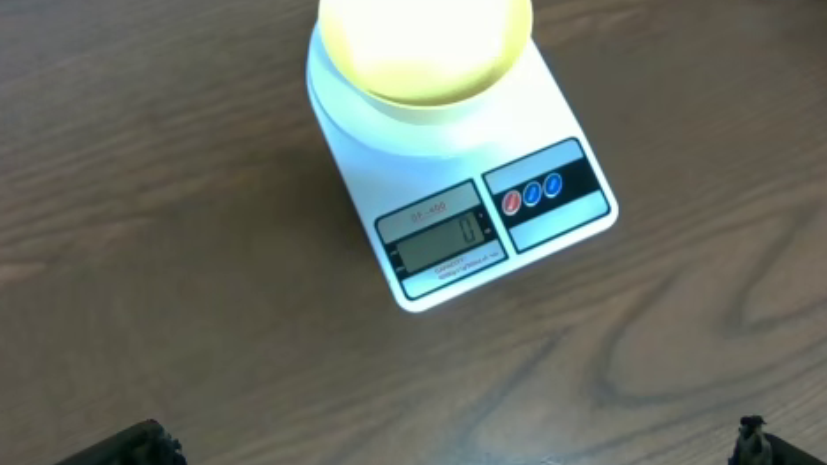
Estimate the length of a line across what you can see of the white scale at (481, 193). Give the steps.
Physical size ≈ 14.9 cm
Edges: (344, 180), (557, 87)
Apparent size = √((557 − 344)² + (180 − 87)²) = 232 px
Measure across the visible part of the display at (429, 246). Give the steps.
Physical size ≈ 5.1 cm
Edges: (401, 259), (477, 226)
Apparent size = √((477 − 401)² + (259 − 226)²) = 83 px
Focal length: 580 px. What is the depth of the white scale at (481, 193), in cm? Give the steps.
Distance = focal length × physical size / apparent size = 580 × 14.9 / 232 = 37.2 cm
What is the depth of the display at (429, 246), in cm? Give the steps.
Distance = focal length × physical size / apparent size = 580 × 5.1 / 83 = 35.6 cm
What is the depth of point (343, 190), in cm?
37.9
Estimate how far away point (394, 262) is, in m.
0.35
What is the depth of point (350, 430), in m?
0.34
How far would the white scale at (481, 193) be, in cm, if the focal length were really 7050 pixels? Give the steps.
Distance = focal length × physical size / apparent size = 7050 × 14.9 / 232 = 452.8 cm
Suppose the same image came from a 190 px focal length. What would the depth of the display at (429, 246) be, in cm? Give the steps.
Distance = focal length × physical size / apparent size = 190 × 5.1 / 83 = 11.7 cm
